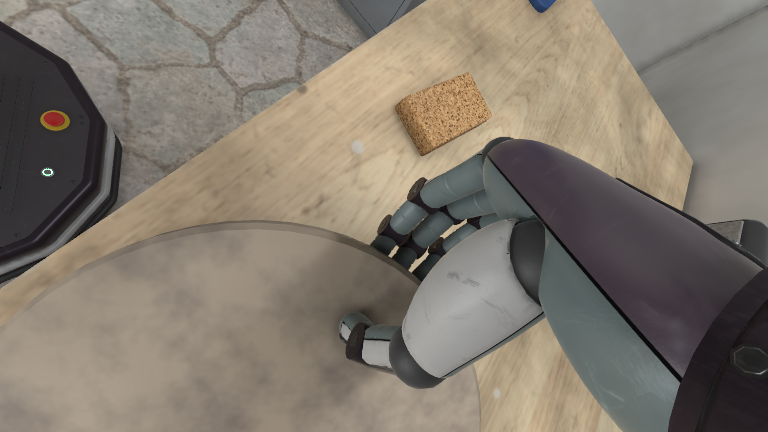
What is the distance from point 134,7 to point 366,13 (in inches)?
33.42

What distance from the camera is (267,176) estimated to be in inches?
10.83

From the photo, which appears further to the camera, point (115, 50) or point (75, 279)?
point (115, 50)

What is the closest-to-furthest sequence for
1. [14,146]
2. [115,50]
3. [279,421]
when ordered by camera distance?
[279,421] → [14,146] → [115,50]

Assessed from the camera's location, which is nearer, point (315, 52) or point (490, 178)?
point (490, 178)

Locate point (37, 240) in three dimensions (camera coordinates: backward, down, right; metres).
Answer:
(-0.654, 0.051, -0.717)

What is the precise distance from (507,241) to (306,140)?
0.254 metres

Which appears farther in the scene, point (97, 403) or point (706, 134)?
point (706, 134)

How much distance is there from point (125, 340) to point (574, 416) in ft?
1.546

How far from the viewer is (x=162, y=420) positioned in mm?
158

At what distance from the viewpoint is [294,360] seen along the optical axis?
17.0 cm

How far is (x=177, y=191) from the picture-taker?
9.51 inches

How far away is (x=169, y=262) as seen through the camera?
0.150 metres

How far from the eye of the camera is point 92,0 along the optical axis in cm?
100.1

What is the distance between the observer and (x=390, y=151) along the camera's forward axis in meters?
0.341

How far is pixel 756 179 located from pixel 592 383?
0.857 metres

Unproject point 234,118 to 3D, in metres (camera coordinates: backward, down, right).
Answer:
(-1.132, -0.349, -0.535)

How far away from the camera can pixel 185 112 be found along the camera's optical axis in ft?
3.483

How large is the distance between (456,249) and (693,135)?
3.503 ft

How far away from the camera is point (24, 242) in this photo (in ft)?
2.109

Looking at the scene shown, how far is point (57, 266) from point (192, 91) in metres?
1.091

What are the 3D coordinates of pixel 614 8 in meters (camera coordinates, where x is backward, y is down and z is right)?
(-1.240, -0.814, 0.904)

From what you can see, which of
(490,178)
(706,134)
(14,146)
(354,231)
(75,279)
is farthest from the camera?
(706,134)
